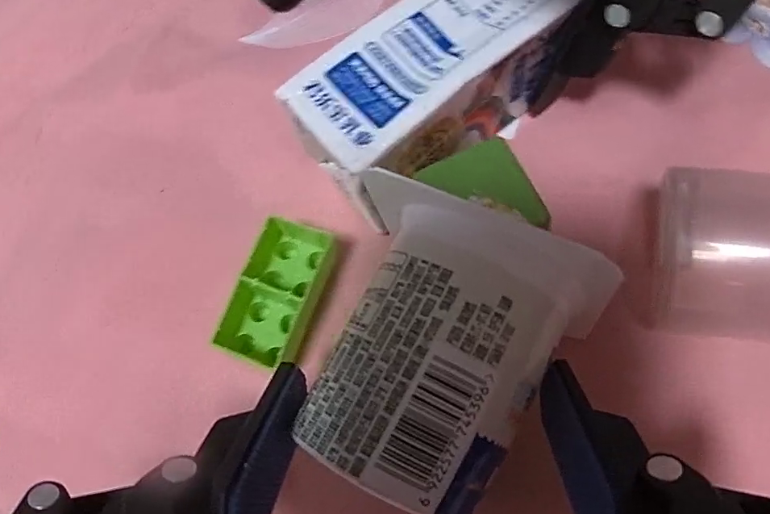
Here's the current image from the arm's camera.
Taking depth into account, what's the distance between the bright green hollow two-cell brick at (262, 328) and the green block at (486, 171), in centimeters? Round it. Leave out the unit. 8
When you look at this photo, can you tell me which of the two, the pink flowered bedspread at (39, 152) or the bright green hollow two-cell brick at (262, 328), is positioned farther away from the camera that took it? pink flowered bedspread
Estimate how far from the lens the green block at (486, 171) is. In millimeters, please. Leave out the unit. 137
